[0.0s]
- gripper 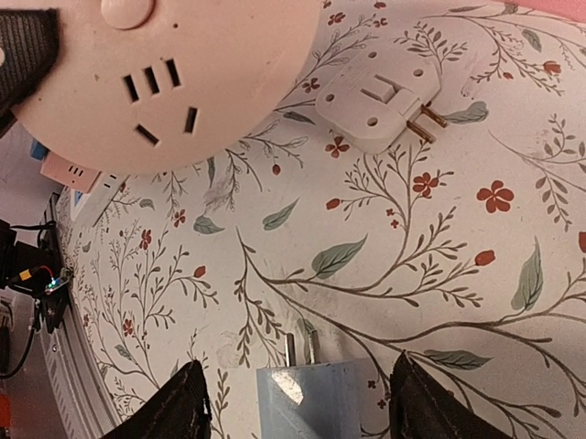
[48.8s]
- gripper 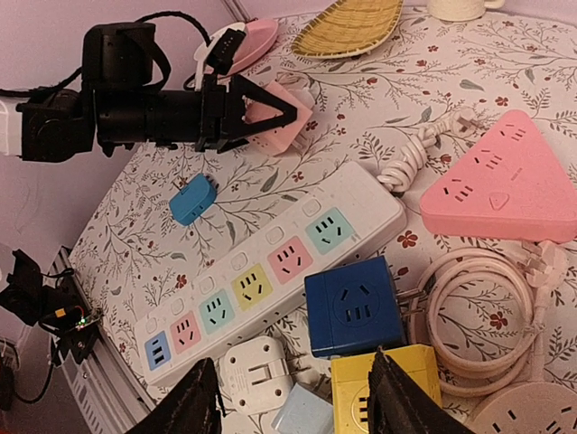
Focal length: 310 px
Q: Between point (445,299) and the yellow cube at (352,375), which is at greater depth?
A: point (445,299)
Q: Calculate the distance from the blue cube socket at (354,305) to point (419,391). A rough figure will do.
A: 12 cm
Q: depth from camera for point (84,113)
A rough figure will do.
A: 23 cm
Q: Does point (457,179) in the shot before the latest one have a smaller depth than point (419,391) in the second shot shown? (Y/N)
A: N
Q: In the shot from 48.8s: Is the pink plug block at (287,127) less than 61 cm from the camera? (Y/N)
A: Y
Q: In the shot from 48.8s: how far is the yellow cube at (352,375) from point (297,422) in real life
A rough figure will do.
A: 7 cm
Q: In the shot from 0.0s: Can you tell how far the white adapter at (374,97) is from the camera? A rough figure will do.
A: 16 cm
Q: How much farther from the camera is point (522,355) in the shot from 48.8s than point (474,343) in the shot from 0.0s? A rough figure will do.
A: 5 cm
